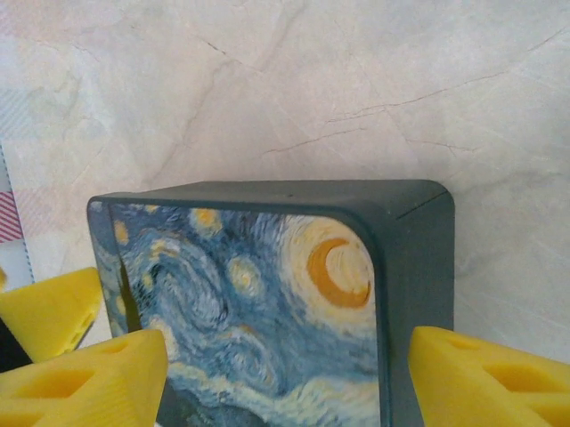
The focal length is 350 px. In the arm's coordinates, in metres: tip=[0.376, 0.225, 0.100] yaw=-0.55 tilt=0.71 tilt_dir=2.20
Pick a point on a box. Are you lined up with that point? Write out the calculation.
Box: pixel (416, 267)
Where the gripper would land if it went straight down: (314, 325)
Error right in the image ≈ 0.021 m
Error up in the image ≈ 0.015 m
Image right, in the arm's axes = (cos(yaw), sin(yaw)) = (cos(-0.55), sin(-0.55)) = (0.853, -0.523)
Image up, in the arm's axes = (-sin(yaw), cos(yaw)) = (0.523, 0.853)
Move = error right × image right + error up × image up = 0.021 × (0.853, -0.523) + 0.015 × (0.523, 0.853) = (0.026, 0.002) m
Target = tip + move = (0.376, 0.225) + (0.026, 0.002) = (0.402, 0.227) m
Length of the move = √(0.026² + 0.002²) = 0.026 m
Lined up (within 0.02 m)? 0.026 ≥ 0.02, so no
